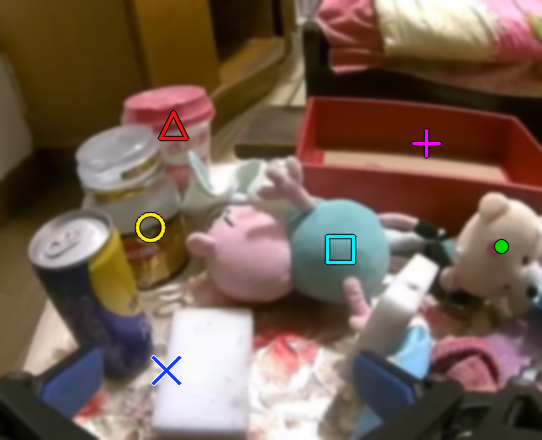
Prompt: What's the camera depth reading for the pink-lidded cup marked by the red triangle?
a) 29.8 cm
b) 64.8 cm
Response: a

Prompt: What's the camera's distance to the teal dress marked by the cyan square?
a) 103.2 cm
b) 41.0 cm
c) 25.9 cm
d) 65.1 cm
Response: c

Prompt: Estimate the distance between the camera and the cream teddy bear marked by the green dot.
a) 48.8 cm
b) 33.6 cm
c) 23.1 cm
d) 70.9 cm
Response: c

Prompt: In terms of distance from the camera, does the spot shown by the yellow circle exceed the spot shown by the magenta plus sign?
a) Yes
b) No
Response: b

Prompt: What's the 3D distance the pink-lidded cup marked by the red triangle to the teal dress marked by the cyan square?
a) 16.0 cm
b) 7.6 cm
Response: a

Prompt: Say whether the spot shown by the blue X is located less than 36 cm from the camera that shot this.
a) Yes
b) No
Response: a

